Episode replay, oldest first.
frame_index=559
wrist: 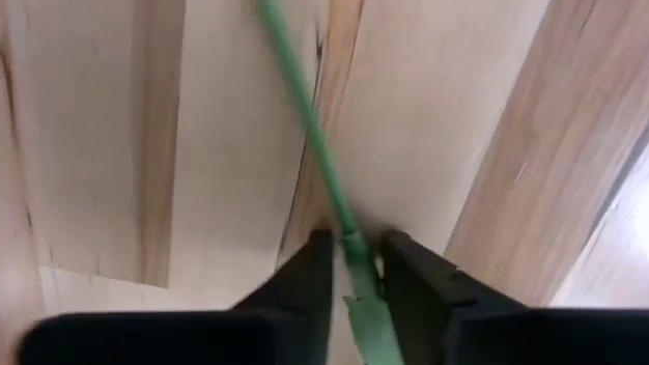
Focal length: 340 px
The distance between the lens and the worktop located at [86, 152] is 0.092 meters.
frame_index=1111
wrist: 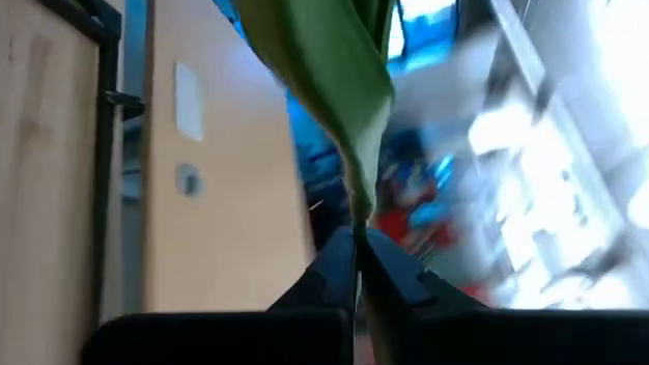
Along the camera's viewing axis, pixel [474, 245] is 4.182 meters out.
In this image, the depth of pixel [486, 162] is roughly 4.442 meters.
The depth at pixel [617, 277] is 2.983 meters.
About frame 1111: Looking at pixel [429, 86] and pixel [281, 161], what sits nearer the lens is pixel [281, 161].
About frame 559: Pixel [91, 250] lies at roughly 0.104 meters from the camera.
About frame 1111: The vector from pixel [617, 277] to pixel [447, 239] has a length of 1.700 meters.
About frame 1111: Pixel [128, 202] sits 0.550 meters from the camera.
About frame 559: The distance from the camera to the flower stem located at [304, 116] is 0.084 meters.
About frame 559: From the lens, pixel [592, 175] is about 0.092 meters away.
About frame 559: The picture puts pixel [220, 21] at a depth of 0.079 meters.
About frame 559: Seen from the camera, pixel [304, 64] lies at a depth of 0.082 meters.
